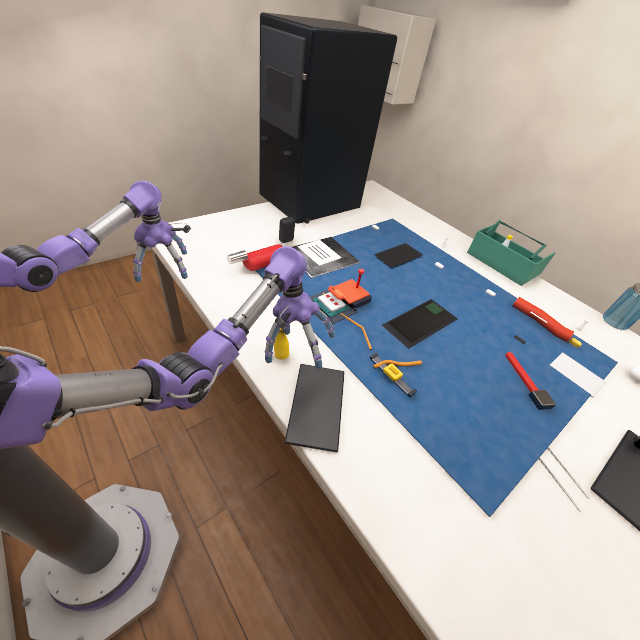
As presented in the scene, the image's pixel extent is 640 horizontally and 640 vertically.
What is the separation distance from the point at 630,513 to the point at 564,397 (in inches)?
15.27

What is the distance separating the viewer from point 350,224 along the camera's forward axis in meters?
1.999

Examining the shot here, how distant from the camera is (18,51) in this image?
172.9 centimetres

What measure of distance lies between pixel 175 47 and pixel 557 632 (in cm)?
307.1

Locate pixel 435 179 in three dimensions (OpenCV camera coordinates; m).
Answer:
(0.935, -1.137, 2.771)

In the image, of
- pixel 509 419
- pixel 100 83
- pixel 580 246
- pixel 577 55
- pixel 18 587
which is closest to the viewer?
pixel 509 419

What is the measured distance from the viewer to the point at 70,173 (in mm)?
2168

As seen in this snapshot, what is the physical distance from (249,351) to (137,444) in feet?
3.063

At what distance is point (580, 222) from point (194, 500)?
2.649 metres

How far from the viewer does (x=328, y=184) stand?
6.180ft

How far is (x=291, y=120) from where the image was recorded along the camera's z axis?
5.298 feet

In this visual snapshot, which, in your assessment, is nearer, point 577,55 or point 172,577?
point 172,577

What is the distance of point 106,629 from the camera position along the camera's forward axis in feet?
3.881

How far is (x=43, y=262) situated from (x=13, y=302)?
1.871m

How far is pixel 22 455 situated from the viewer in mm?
758

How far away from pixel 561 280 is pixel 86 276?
131.22 inches

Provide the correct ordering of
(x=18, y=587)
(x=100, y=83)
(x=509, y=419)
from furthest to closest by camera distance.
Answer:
1. (x=100, y=83)
2. (x=18, y=587)
3. (x=509, y=419)

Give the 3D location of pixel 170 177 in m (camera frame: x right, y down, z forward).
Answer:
(-1.115, -1.063, 2.554)

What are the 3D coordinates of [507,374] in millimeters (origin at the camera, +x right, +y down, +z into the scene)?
(712, 207, 1301)

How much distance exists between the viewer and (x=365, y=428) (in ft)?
3.521

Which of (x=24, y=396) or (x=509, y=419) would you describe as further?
(x=509, y=419)

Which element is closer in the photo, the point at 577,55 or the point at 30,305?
the point at 577,55

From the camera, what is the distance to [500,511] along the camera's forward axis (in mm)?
945
